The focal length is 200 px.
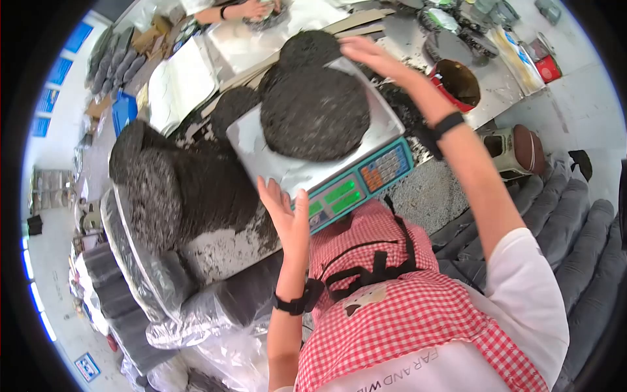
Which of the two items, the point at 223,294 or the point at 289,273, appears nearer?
the point at 289,273

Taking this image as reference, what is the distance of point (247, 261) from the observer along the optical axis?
2.168ft

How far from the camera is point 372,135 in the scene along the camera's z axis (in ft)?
1.27

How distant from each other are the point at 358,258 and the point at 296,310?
0.15m

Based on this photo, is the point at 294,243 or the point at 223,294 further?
the point at 223,294

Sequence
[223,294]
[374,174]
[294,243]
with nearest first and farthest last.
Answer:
[294,243] < [374,174] < [223,294]

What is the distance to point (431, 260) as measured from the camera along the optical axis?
1.239 ft

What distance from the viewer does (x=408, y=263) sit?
337 mm

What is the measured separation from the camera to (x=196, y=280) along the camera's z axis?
680 mm

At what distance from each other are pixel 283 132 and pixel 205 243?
0.60m

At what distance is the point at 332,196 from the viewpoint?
43.8 centimetres

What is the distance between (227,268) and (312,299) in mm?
470

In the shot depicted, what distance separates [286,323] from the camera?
30.1 centimetres

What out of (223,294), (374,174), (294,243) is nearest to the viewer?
(294,243)

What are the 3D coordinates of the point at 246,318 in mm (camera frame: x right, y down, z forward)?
(-299, 417, 610)

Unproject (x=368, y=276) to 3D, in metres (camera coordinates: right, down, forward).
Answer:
(0.067, 0.121, 0.322)

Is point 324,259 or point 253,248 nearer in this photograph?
point 324,259

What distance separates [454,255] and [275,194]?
1007 millimetres

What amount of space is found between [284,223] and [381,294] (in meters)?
0.18

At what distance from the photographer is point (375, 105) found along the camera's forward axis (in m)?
0.38

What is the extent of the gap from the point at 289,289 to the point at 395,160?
340 mm

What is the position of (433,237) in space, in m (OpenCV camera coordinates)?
(0.733, 0.230, 1.253)

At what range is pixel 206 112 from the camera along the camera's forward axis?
24.31 inches
